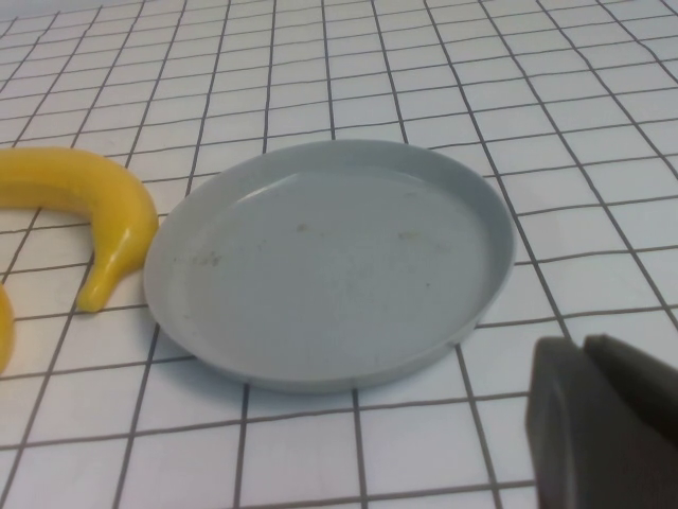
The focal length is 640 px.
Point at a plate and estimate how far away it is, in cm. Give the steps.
Pixel: (328, 265)
Endpoints: (146, 289), (514, 243)
Size in pixels = √((514 − 146)² + (289 − 243)²) = 371 px
True size ≈ 18.4 cm
Depth = focal length × true size / size in pixels = 640 × 18.4 / 371 = 31.7 cm
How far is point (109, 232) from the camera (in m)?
0.346
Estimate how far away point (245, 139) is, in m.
0.453
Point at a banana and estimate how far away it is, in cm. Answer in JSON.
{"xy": [81, 182], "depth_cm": 37.5}
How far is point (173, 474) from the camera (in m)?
0.262
